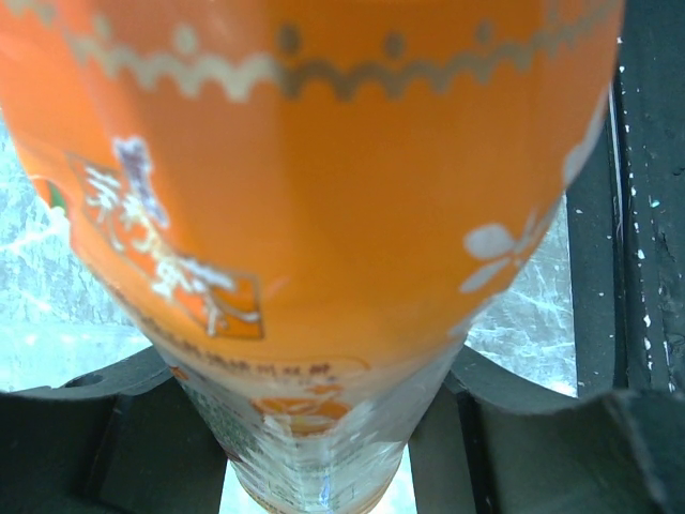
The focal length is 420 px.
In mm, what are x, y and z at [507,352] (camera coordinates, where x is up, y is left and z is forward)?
(-56, -101, 253)

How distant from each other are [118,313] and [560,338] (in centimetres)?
32.1

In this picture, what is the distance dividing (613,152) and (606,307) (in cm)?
9.9

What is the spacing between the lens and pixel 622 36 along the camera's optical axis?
0.269 meters

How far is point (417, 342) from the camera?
56 mm

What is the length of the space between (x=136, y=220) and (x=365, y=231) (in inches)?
0.98

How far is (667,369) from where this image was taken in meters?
0.230

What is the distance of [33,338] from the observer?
35.1 cm

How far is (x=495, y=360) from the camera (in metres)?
0.253

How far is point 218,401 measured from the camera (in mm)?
71

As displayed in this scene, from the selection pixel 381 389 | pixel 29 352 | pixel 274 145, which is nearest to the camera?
pixel 274 145

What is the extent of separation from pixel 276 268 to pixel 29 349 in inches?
15.99

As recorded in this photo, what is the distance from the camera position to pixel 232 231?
0.043 metres

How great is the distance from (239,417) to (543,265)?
235 mm

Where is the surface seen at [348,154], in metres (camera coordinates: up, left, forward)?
(0.010, -0.001, 0.040)

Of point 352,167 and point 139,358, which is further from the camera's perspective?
point 139,358

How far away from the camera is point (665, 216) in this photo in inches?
9.58

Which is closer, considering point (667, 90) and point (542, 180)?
point (542, 180)

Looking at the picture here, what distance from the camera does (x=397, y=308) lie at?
0.050 meters

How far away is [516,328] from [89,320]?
1.064 feet

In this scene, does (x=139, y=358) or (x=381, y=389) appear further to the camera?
(x=139, y=358)

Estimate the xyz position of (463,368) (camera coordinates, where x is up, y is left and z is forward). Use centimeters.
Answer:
(-2.2, -2.5, 8.5)

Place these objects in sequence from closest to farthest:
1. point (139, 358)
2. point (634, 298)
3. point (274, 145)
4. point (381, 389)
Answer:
1. point (274, 145)
2. point (381, 389)
3. point (139, 358)
4. point (634, 298)
